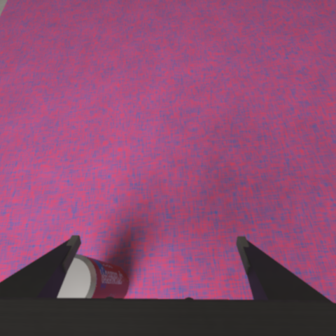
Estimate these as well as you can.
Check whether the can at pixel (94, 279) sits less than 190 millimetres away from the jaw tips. yes
